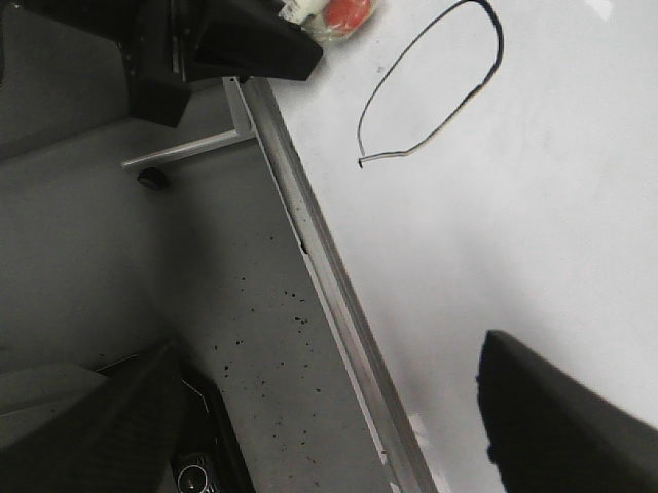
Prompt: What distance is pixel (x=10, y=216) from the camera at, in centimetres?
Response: 125.0 centimetres, roughly.

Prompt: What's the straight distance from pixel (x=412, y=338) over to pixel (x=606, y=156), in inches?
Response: I'd say 4.6 inches.

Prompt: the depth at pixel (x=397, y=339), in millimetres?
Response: Looks like 255 millimetres.

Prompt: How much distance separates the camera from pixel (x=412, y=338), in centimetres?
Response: I'd estimate 24.8 centimetres.

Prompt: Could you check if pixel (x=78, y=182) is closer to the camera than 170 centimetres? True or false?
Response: True

